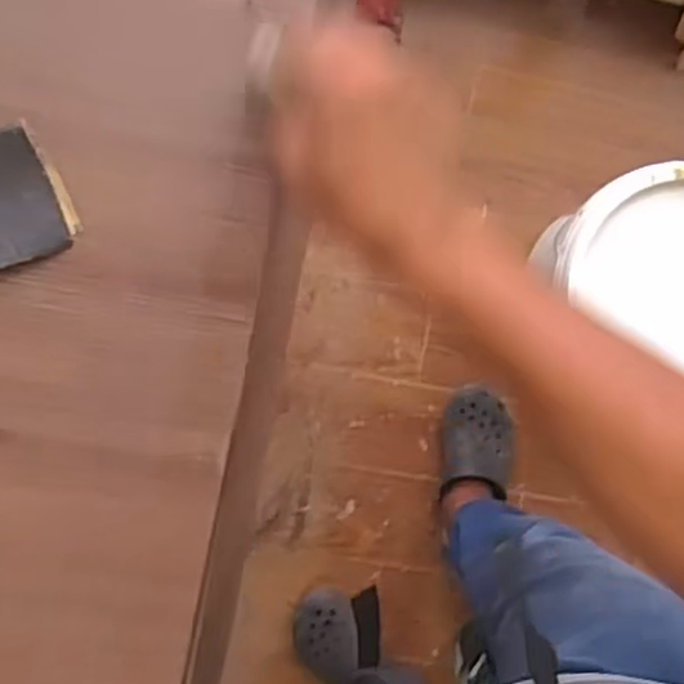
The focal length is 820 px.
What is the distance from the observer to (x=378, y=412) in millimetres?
1309

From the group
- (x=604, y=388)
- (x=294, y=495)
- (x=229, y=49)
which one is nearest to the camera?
(x=604, y=388)

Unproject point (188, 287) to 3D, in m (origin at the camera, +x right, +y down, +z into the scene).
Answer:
(-0.084, -0.033, 0.487)

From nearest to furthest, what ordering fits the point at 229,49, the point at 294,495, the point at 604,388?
the point at 604,388 → the point at 229,49 → the point at 294,495

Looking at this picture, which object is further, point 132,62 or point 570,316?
point 132,62

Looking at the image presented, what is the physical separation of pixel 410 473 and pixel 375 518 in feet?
0.294

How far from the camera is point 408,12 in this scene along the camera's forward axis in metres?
1.252

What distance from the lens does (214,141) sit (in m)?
0.474

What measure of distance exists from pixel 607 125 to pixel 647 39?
0.151m

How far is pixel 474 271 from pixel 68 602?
300mm

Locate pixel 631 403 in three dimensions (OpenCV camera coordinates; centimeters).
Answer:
(13.8, 2.9, 37.4)

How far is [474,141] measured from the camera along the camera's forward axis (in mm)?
1293

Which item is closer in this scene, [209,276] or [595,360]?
[595,360]

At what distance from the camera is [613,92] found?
127.1 cm

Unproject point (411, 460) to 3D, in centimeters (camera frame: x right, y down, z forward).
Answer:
(11.7, 18.7, 132.4)

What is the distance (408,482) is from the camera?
132.7cm

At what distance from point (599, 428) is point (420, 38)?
1.034m

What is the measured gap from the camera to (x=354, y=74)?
0.406m

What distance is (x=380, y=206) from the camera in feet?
1.358

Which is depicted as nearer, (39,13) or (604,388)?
(604,388)

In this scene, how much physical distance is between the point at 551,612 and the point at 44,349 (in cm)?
43.1

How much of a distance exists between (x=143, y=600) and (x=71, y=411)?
0.379 ft

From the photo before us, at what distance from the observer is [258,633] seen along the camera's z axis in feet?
4.436
